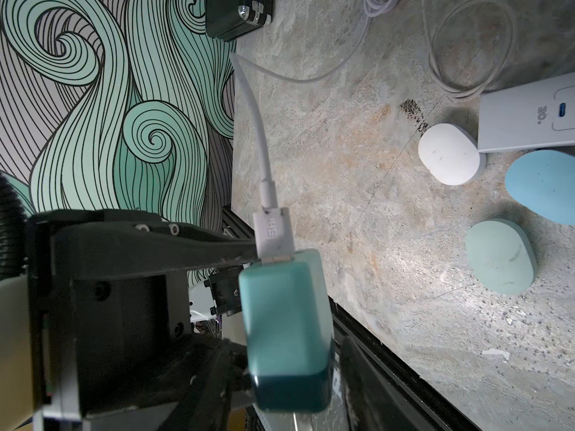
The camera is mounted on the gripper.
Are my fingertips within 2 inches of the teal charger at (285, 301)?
yes
